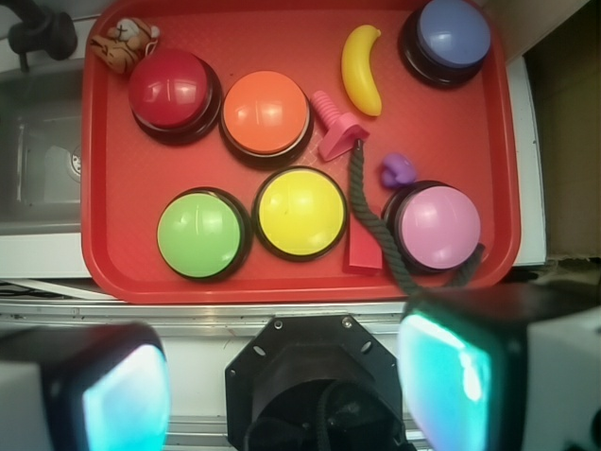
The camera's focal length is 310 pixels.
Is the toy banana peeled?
No, it isn't.
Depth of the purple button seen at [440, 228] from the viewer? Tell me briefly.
Looks like 26.6 cm.
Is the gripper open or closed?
The gripper is open, with its two fingers apart.
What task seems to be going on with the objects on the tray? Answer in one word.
Sorting
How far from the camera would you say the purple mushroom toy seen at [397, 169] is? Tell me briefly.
27.3 cm or so.
